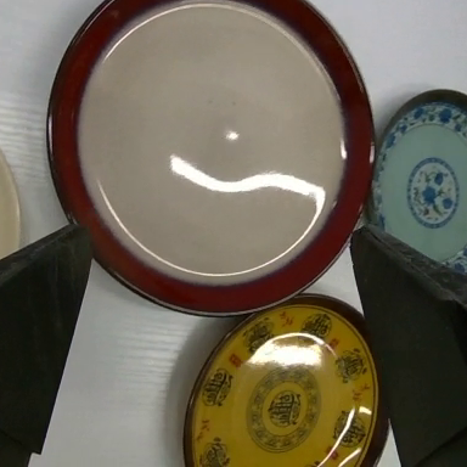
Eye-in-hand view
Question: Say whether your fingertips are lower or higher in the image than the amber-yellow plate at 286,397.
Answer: Higher.

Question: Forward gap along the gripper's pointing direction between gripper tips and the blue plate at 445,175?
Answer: 15.2 cm.

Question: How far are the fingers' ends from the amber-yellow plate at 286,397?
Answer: 20.0 cm.

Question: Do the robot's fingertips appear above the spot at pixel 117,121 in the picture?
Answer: No.

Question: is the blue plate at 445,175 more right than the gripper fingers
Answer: Yes.

